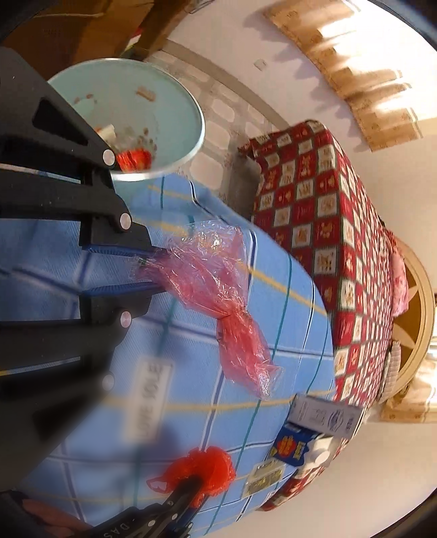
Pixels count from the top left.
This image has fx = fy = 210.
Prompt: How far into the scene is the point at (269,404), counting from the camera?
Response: around 9.5 inches

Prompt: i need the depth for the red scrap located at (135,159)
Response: around 11.0 inches

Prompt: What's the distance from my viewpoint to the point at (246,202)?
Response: around 43.5 inches

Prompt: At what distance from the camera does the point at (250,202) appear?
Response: around 44.3 inches

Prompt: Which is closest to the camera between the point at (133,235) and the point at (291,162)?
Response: the point at (133,235)

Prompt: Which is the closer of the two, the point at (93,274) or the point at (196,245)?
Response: the point at (196,245)

